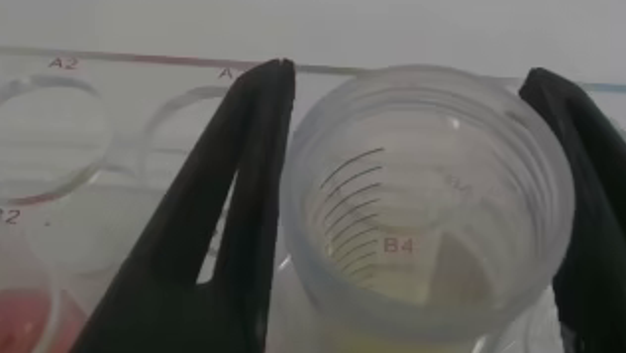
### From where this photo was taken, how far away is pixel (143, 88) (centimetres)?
Around 23 cm

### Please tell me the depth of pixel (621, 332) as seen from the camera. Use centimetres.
Around 8 cm

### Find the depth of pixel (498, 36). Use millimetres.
Around 239 mm

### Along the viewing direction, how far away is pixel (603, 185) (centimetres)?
Around 10 cm

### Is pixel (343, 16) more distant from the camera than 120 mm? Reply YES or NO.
YES

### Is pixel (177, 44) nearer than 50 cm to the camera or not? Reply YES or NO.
YES

